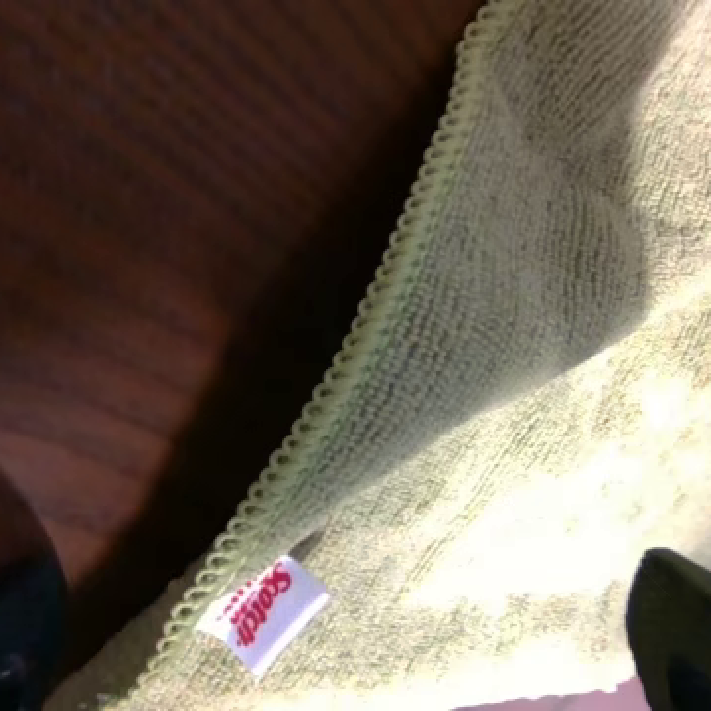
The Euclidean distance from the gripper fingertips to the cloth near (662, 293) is 0.113 m.
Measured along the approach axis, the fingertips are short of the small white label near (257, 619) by 0.009 m.
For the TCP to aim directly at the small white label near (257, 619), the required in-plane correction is 0.012 m left and 0.018 m down.
